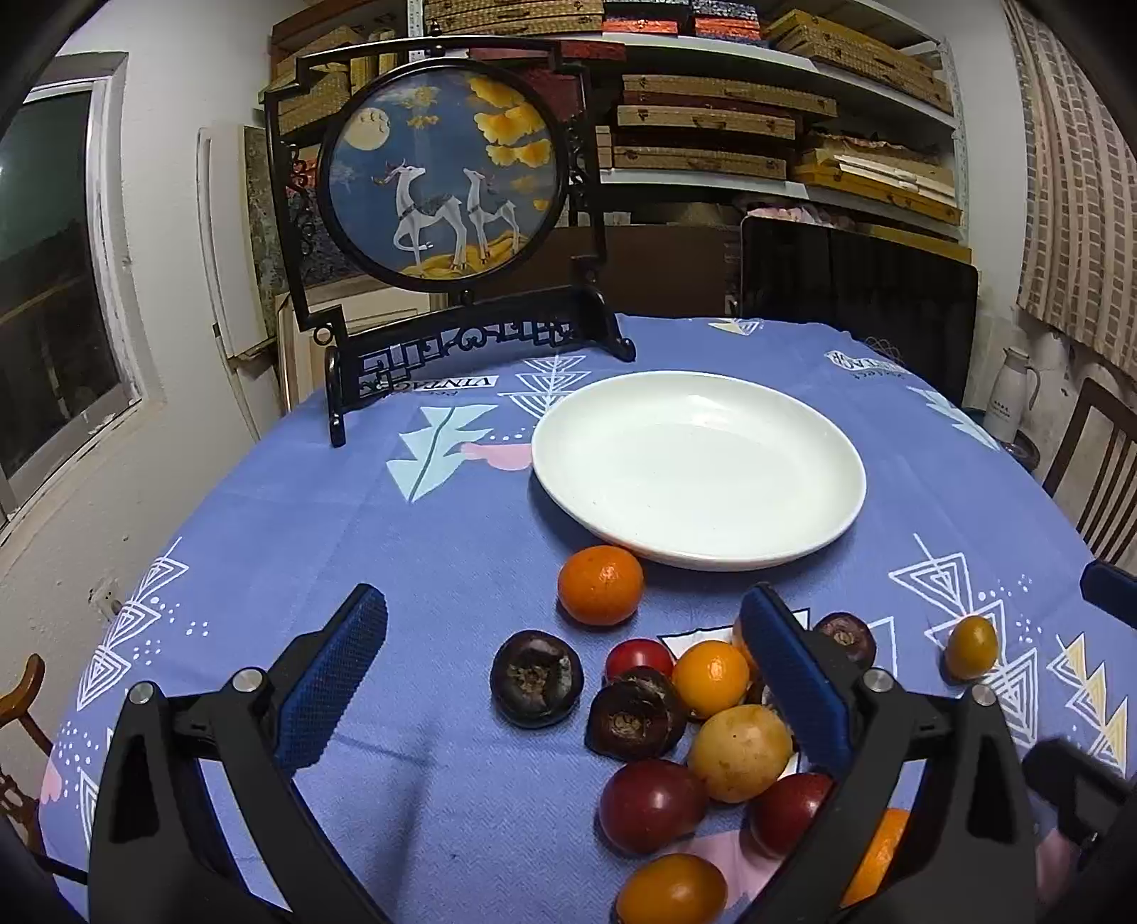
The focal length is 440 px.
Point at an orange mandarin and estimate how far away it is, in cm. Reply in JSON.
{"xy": [601, 585], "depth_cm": 21.0}
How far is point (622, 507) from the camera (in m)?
0.297
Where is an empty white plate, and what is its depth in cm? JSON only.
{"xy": [701, 470], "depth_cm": 33.0}
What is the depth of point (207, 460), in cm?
101.6
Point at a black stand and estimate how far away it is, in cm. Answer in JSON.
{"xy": [445, 207], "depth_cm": 42.8}
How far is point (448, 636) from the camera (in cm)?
22.3
